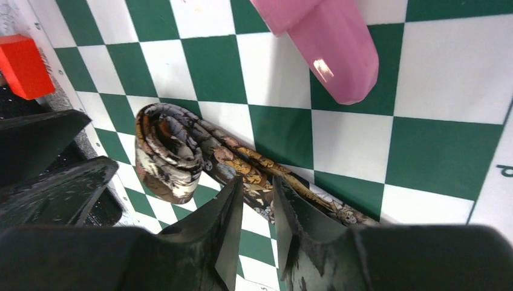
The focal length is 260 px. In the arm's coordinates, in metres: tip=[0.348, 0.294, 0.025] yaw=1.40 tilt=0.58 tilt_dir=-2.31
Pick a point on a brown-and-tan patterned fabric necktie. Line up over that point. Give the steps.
Brown-and-tan patterned fabric necktie: pixel (184, 148)
Where the gripper would land: (266, 169)
Offset right in the image ≈ -0.048 m
Offset up in the image ≈ 0.011 m
Image right, in the arm's axes = (cos(yaw), sin(yaw)) = (cos(1.40), sin(1.40)) = (0.170, 0.985)
Image up, in the arm's axes = (-sin(yaw), cos(yaw)) = (-0.985, 0.170)
Move = offset right × image right + offset up × image up = -0.048 × (0.170, 0.985) + 0.011 × (-0.985, 0.170) = (-0.019, -0.045) m
Goal = tip + move = (0.348, 0.294) + (-0.019, -0.045) = (0.329, 0.249) m
Distance to move = √((-0.019)² + (-0.045)²) = 0.049 m
Lined up before moving (within 0.02 m)? 0.049 ≥ 0.02, so no
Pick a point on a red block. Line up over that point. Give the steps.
Red block: pixel (22, 66)
Where the gripper would land: (266, 169)
Offset right in the image ≈ -0.236 m
Offset up in the image ≈ 0.035 m
Image right, in the arm's axes = (cos(yaw), sin(yaw)) = (cos(1.40), sin(1.40)) = (0.170, 0.985)
Image up, in the arm's axes = (-sin(yaw), cos(yaw)) = (-0.985, 0.170)
Move = offset right × image right + offset up × image up = -0.236 × (0.170, 0.985) + 0.035 × (-0.985, 0.170) = (-0.075, -0.227) m
Goal = tip + move = (0.348, 0.294) + (-0.075, -0.227) = (0.273, 0.067) m
Distance to move = √((-0.075)² + (-0.227)²) = 0.239 m
Lined up before moving (within 0.02 m)? 0.239 ≥ 0.02, so no
